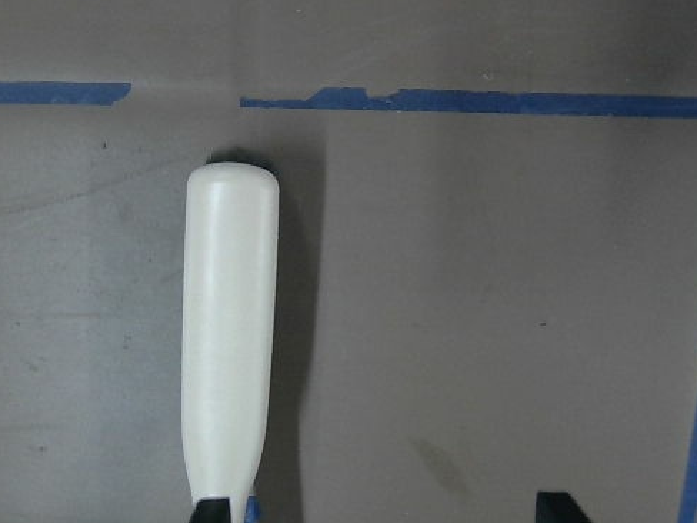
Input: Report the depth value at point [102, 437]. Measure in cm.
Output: 35.0
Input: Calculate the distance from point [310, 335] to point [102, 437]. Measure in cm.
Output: 12.5
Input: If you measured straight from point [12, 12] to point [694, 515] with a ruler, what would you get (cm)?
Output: 44.9
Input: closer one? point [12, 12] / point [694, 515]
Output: point [12, 12]
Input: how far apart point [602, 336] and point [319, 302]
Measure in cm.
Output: 15.3
